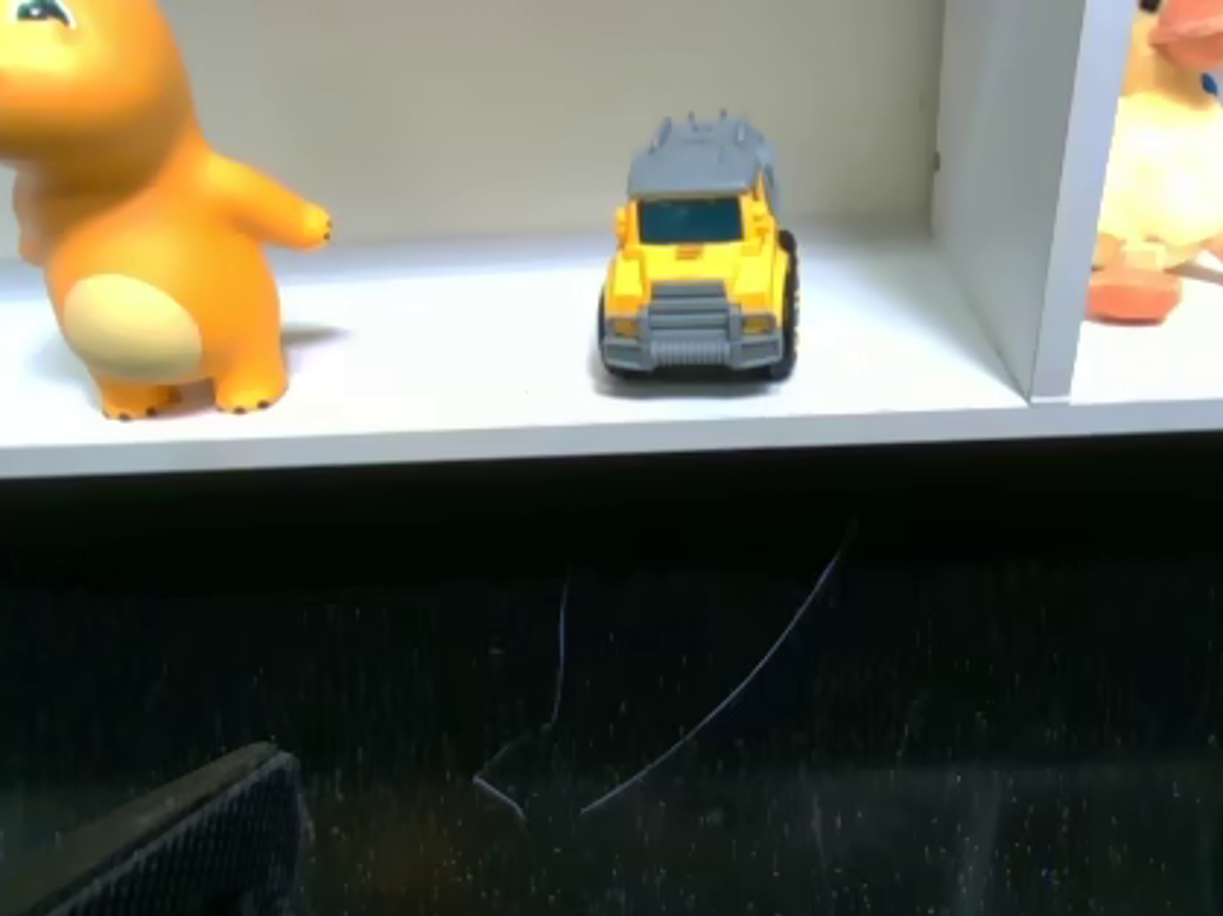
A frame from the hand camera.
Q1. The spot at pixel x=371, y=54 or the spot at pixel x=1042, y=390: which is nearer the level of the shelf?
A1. The spot at pixel x=1042, y=390 is lower.

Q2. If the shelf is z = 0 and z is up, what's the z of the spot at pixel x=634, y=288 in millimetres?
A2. It's 39 mm up.

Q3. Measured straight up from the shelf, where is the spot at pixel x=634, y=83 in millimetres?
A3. Its height is 65 mm.

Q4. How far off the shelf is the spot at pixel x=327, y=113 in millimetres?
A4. It's 60 mm up.

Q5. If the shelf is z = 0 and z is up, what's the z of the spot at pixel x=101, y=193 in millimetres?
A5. Its height is 74 mm.

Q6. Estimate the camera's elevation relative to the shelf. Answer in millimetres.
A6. The camera is at 144 mm.

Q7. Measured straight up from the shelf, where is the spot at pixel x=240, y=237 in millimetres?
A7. It's 54 mm up.

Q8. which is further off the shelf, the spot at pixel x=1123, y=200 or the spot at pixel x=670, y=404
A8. It's the spot at pixel x=1123, y=200.

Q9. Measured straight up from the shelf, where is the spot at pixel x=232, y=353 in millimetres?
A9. Its height is 22 mm.

